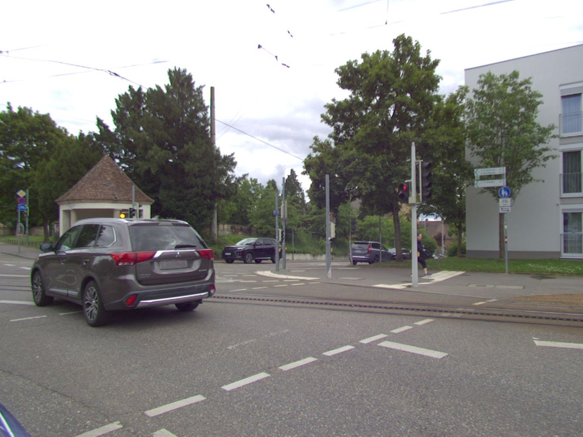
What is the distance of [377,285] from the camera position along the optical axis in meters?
11.4

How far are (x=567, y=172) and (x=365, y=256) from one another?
42.2 feet

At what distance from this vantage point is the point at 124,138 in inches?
1102

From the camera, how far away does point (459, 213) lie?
1118 inches

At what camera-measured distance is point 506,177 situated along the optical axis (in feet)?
52.9

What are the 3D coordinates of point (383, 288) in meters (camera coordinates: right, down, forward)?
(2.54, 1.86, 10.58)

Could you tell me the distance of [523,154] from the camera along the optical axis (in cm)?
1535

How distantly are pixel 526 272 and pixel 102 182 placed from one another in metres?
22.8

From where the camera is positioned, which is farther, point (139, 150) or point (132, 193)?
point (139, 150)

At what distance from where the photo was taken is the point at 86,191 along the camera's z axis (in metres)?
23.5

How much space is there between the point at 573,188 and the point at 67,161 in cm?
2880

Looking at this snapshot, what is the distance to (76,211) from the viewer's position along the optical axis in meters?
23.5

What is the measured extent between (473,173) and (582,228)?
709cm

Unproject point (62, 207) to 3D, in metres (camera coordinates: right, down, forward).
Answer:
(-14.11, -0.66, 24.76)

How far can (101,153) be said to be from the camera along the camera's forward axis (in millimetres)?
27410

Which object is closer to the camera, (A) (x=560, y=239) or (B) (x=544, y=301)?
(B) (x=544, y=301)

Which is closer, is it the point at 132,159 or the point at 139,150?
the point at 139,150

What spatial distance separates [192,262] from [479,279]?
11548 mm

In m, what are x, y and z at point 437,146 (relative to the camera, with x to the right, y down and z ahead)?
(6.04, -2.89, 15.90)

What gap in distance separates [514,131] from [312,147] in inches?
369

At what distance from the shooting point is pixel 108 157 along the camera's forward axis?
2908 centimetres

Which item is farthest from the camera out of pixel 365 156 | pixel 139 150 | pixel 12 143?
pixel 12 143

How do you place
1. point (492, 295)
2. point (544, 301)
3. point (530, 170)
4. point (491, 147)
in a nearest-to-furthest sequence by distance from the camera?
point (544, 301) → point (492, 295) → point (491, 147) → point (530, 170)
